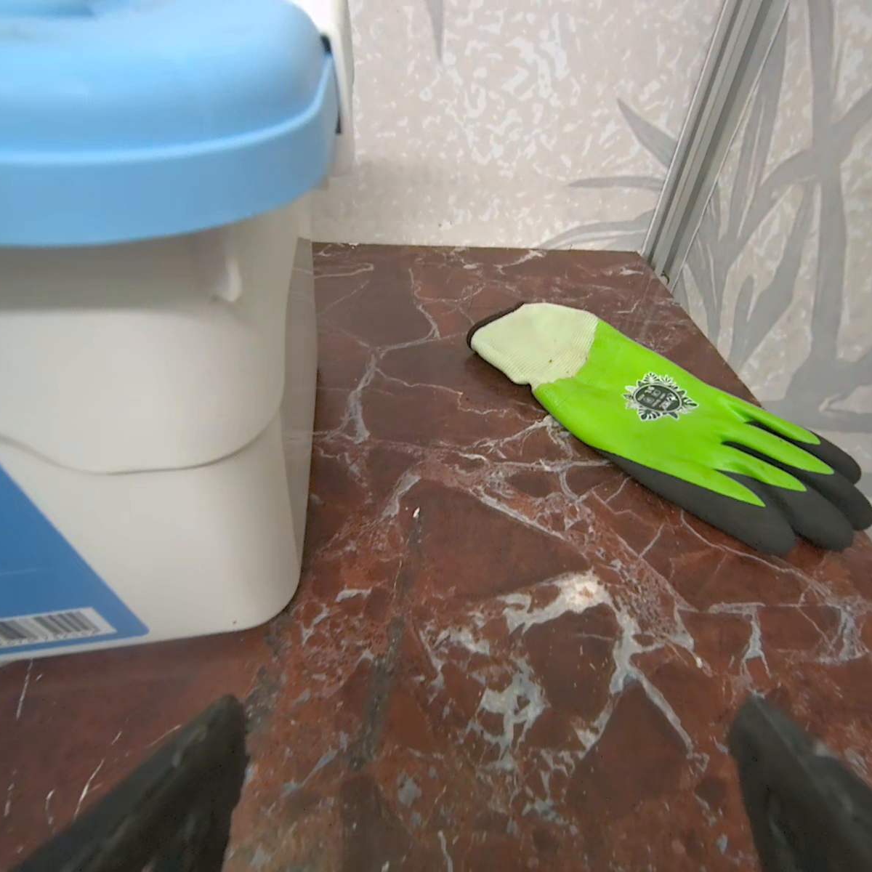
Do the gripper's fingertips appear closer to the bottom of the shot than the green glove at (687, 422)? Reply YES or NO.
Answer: YES
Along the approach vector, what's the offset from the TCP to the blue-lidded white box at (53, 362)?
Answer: Roughly 33 millimeters
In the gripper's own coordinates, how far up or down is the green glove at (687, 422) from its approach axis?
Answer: Down by 34 millimeters
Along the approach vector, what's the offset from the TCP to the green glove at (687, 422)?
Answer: Roughly 199 millimeters
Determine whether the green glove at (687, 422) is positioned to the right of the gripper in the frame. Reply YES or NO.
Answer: YES
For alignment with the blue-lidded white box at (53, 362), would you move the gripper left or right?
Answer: Left
